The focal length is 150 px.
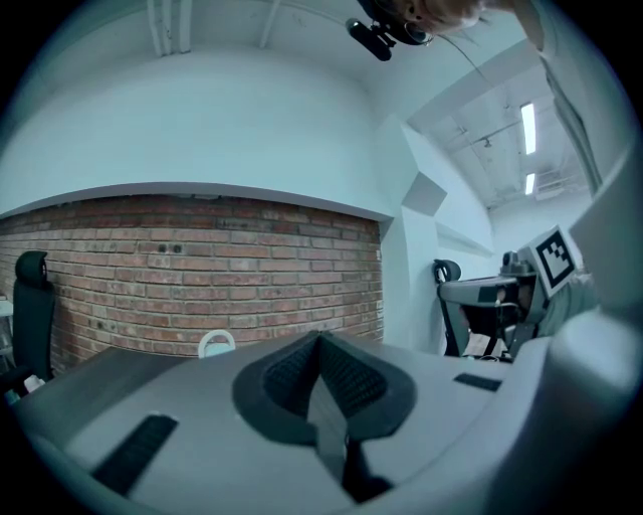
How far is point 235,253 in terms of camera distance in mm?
574

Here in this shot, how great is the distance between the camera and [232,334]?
0.521 meters

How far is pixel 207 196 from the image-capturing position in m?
0.540

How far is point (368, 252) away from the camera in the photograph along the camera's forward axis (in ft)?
2.876

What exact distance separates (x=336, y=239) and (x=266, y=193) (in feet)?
1.345

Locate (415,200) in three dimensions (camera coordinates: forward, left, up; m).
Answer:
(0.787, -0.562, 0.332)

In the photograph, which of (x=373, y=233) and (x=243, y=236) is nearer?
(x=243, y=236)

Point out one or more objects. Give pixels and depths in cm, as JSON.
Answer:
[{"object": "white cup", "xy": [217, 344], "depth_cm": 26.7}]

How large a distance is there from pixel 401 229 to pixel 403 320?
50.7cm

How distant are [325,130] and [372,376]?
0.991 metres

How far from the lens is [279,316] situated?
0.616 metres

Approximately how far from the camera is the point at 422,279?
2.534 feet

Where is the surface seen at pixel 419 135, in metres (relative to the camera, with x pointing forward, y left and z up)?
(0.812, -0.719, 0.885)

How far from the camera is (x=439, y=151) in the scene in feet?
5.235

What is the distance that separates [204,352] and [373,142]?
1.324m

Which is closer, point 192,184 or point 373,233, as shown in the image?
point 192,184

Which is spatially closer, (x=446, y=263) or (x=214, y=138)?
(x=214, y=138)

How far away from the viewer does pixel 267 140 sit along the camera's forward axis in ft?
1.800
